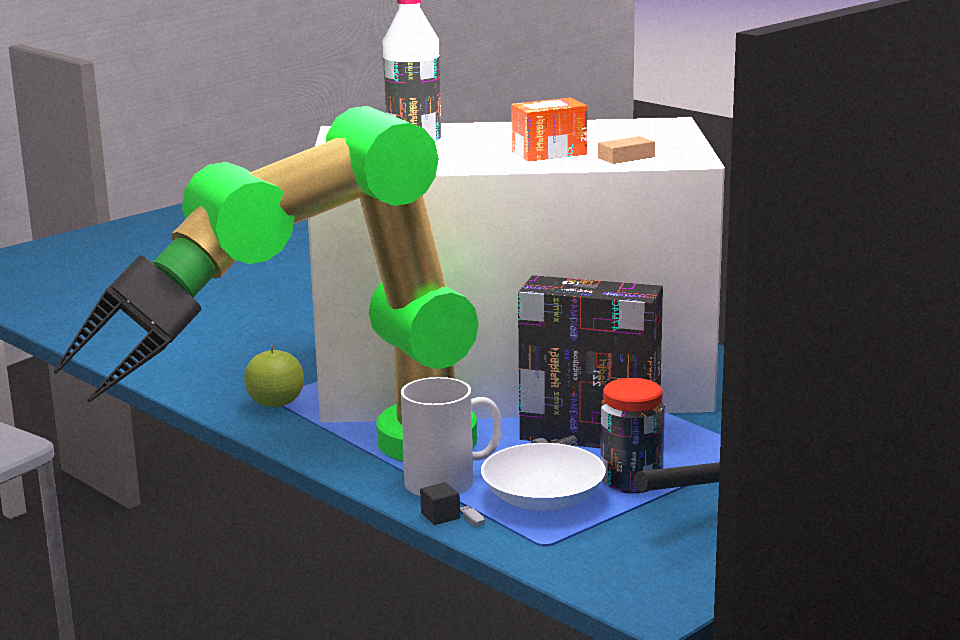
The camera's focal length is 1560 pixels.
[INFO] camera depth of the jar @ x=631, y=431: 1.73 m
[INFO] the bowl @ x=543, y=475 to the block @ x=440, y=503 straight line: 0.15 m
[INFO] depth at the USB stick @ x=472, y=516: 1.70 m
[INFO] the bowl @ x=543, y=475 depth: 1.79 m
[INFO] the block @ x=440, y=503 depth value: 1.70 m
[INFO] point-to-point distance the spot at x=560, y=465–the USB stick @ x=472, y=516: 0.15 m
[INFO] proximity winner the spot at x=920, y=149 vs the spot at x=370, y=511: the spot at x=920, y=149
